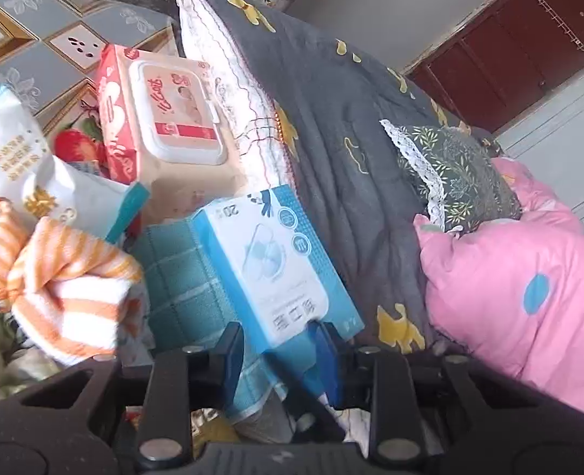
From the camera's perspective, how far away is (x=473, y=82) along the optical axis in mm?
2371

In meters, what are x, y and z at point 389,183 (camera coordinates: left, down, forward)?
(-0.139, -0.077, 0.563)

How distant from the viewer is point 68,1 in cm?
36.9

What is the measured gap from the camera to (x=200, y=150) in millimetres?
320

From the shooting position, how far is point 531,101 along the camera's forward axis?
2.129m

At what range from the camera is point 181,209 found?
31.0 centimetres

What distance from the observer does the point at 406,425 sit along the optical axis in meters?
0.067

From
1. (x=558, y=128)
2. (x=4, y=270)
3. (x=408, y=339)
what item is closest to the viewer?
(x=4, y=270)

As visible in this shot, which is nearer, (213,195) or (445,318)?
(213,195)

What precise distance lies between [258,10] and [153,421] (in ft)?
1.892

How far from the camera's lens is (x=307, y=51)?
0.561 m

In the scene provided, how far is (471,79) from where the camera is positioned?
7.788ft

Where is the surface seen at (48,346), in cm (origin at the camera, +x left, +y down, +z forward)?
(9.4, 4.3, 13.3)

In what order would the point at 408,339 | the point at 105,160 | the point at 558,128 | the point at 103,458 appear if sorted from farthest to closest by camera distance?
the point at 558,128
the point at 408,339
the point at 105,160
the point at 103,458

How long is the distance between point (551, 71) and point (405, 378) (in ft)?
8.970

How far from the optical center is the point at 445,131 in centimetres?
65.0

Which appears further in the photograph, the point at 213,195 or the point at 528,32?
the point at 528,32

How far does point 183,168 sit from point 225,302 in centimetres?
12.0

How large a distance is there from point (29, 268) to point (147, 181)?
0.161 metres

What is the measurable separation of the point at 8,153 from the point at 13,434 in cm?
16.7

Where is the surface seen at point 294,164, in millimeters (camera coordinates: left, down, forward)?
(-3, -67, 371)

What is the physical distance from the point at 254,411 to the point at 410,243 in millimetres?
346

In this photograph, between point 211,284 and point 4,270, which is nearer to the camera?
point 4,270
